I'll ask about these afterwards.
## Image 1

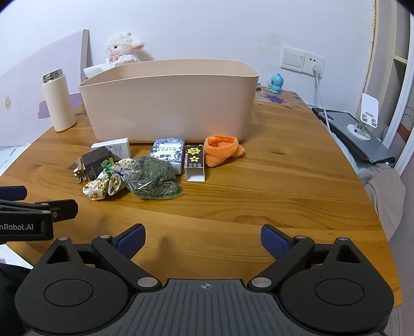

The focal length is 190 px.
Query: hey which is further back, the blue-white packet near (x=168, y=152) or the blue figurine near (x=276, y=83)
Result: the blue figurine
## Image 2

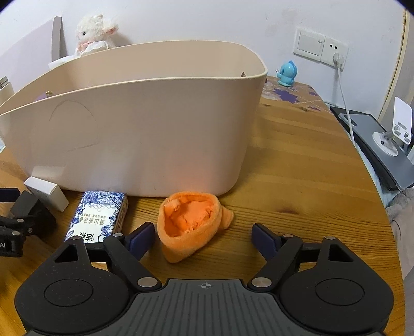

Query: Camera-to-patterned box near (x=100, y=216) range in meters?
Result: 0.142 metres
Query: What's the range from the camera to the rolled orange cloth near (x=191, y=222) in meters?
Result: 0.146 metres
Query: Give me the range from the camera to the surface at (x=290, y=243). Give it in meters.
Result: 0.085 metres
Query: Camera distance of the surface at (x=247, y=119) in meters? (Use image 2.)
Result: 0.121 metres
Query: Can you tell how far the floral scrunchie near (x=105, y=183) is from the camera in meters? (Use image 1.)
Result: 0.207 metres
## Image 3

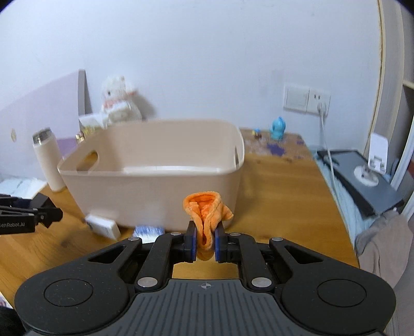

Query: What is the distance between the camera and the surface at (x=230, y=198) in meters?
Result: 0.251 metres
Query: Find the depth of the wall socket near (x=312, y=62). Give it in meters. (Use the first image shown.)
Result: 0.534 metres
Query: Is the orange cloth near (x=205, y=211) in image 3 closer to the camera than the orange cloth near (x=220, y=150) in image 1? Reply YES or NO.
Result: YES
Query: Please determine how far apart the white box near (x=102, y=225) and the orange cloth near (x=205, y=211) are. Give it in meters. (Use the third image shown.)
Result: 0.214 metres
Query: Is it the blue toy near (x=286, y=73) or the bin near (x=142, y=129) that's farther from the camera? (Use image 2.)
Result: the blue toy
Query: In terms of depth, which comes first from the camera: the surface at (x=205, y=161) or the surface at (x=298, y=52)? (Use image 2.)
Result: the surface at (x=205, y=161)
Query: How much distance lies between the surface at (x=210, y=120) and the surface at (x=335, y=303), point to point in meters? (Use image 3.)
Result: 0.368 metres
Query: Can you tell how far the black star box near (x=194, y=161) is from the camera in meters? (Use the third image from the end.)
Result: 0.242 metres
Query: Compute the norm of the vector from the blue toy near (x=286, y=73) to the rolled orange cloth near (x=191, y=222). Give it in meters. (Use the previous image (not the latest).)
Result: 0.452 metres
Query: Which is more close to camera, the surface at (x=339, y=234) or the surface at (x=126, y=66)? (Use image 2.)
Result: the surface at (x=339, y=234)
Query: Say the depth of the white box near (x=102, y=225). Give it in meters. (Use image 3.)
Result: 0.267 metres
